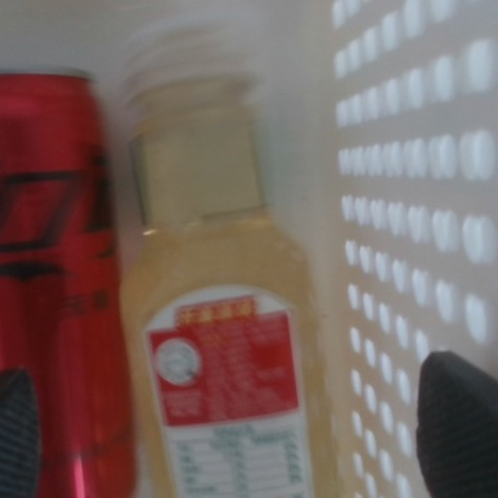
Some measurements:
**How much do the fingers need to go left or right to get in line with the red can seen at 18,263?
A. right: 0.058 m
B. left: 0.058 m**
B

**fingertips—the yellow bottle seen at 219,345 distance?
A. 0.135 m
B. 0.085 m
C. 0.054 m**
C

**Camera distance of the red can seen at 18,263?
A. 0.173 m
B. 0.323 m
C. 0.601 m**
A

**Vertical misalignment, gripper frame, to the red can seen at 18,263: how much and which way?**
Up: 0.003 m.

